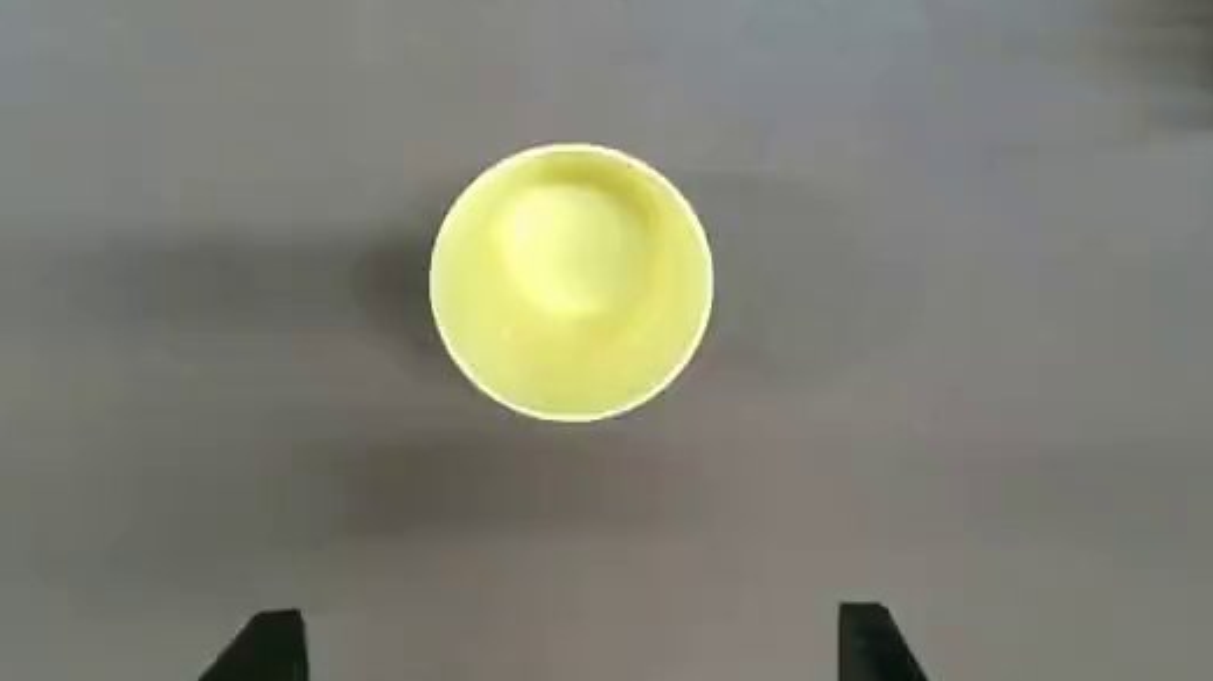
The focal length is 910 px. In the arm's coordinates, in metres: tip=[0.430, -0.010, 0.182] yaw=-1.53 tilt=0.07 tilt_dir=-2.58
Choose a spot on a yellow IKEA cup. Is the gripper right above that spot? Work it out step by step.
Yellow IKEA cup: pixel (575, 288)
Spot straight below the gripper: (588, 430)
Offset right in the picture ≈ -0.005 m
Offset up in the picture ≈ 0.027 m
Picture right, in the arm's axes = (cos(yaw), sin(yaw)) = (cos(-1.53), sin(-1.53)) = (0.041, -0.999)
Picture up, in the arm's axes = (-sin(yaw), cos(yaw)) = (0.999, 0.041)
Move = offset right × picture right + offset up × picture up = -0.005 × (0.041, -0.999) + 0.027 × (0.999, 0.041) = (0.027, 0.006) m
Goal = tip + move = (0.430, -0.010) + (0.027, 0.006) = (0.457, -0.004) m
Distance to move = √(0.027² + 0.006²) = 0.028 m
Lined up (within 0.02 m)? 0.028 ≥ 0.02, so no
